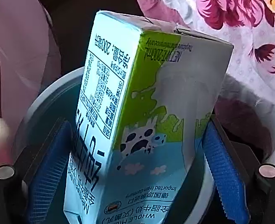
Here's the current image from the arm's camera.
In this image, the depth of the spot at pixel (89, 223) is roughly 11.2 cm.
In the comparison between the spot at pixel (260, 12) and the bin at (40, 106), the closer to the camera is the spot at pixel (260, 12).
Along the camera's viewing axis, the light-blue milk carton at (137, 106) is 9.0 cm out.
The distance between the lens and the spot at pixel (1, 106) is 30.3 cm.
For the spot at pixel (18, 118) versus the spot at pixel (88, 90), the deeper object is the spot at pixel (18, 118).
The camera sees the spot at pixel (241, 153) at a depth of 9.1 cm.
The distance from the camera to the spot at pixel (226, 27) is 26.0 cm.
